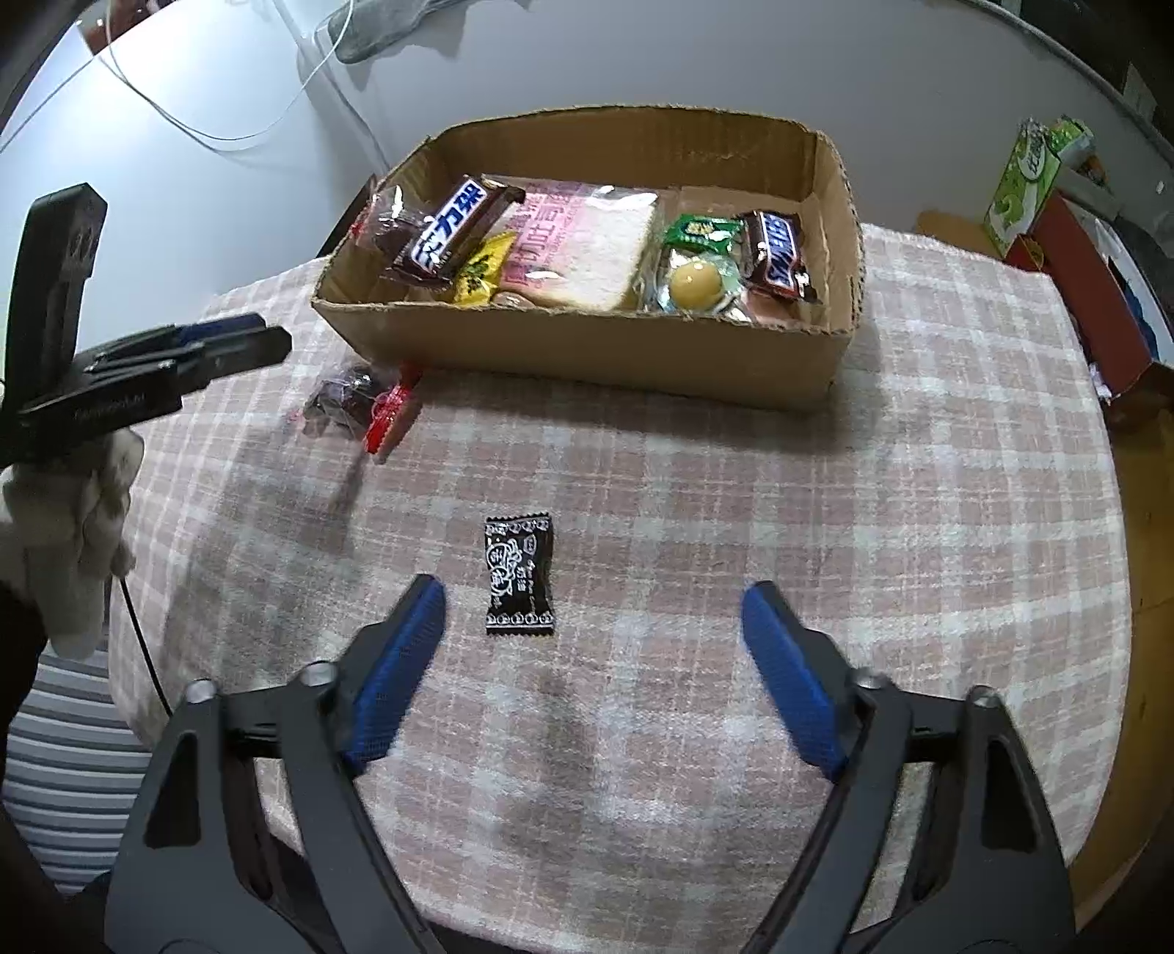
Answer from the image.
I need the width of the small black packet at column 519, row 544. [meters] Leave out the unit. 0.024
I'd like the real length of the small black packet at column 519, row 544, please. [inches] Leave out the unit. 1.9
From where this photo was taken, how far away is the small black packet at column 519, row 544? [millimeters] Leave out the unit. 181
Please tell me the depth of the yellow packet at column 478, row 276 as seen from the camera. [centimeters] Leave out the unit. 18.1
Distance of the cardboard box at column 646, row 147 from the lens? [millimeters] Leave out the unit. 229
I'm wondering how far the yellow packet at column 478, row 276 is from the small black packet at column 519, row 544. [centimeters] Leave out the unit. 11.6
